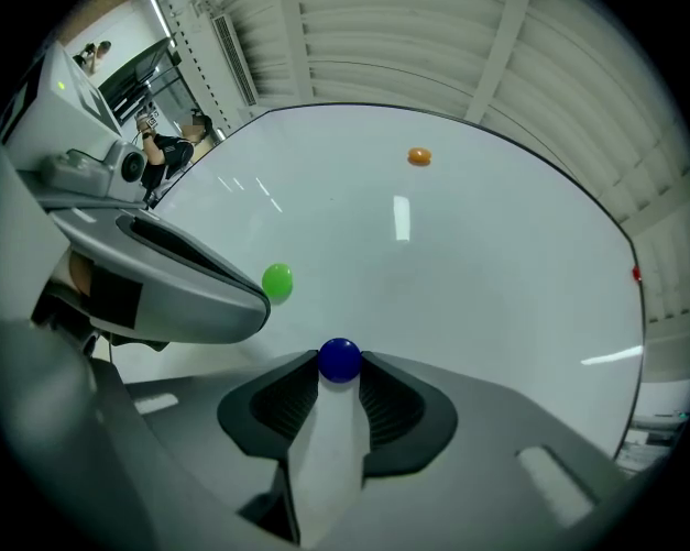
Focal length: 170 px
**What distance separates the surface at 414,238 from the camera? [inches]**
5.3 in

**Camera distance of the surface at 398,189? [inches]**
6.3 in

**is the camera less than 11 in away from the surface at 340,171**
yes

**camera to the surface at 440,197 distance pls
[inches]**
5.9 in

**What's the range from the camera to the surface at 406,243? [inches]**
5.3 in

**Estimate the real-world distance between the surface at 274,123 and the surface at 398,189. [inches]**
18.9 in

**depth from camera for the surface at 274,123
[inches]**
14.1 in

